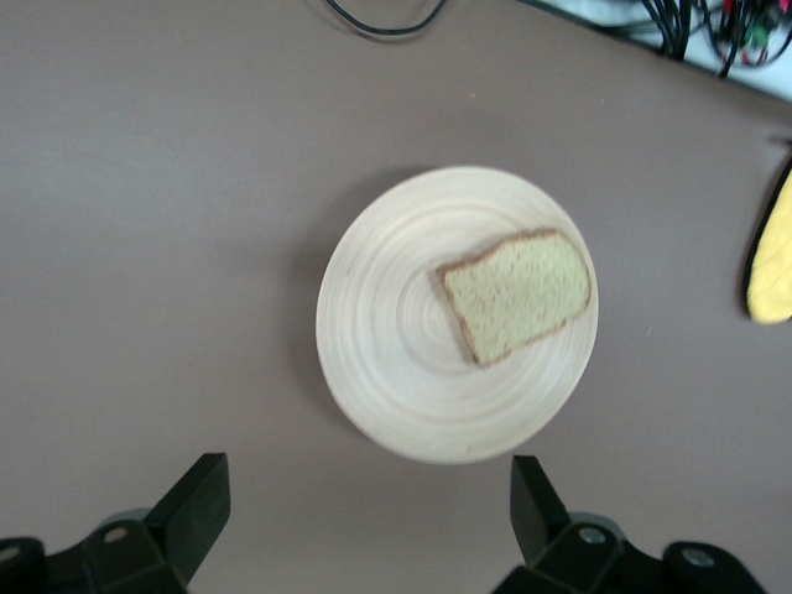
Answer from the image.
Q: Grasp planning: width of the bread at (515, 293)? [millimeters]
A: 142
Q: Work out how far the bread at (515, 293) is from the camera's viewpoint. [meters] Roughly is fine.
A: 0.50
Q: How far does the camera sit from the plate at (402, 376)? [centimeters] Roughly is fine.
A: 51
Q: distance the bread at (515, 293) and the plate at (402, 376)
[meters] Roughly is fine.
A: 0.15
